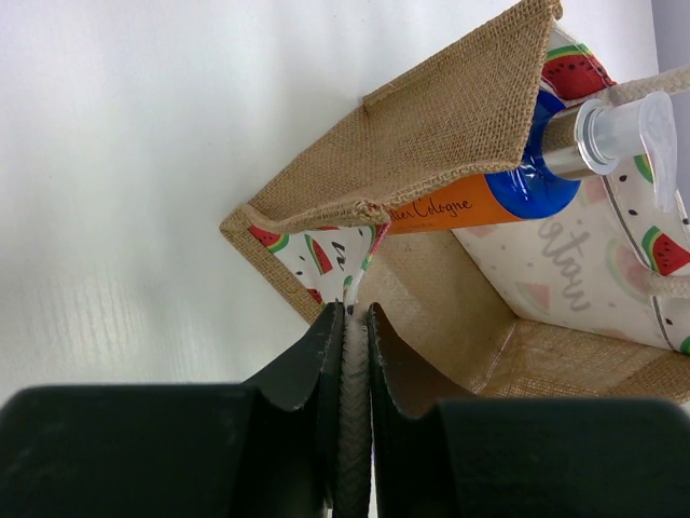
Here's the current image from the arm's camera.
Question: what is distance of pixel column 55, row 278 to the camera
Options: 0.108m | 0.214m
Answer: 0.214m

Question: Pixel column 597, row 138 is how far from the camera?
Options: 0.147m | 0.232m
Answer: 0.147m

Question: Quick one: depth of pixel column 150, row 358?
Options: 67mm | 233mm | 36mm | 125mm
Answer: 233mm

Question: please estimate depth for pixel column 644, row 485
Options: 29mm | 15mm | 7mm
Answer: 29mm

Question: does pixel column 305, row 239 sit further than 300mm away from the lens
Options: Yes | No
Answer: No

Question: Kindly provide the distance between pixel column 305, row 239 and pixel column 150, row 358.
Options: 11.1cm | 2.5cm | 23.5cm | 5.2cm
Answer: 11.1cm

